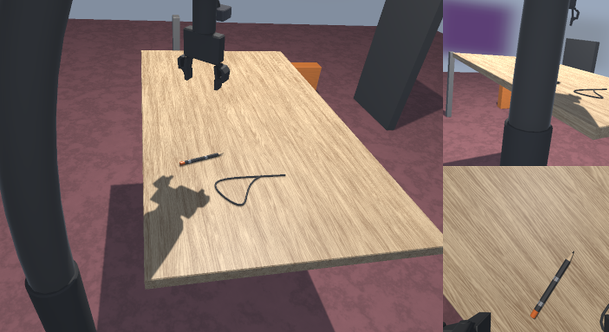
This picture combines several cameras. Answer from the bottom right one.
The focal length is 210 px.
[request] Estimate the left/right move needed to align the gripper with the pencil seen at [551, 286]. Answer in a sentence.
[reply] Measured left/right from the fingertips, the pencil seen at [551, 286] sits 0.5 cm right.
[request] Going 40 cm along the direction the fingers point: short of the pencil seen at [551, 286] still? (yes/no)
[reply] no
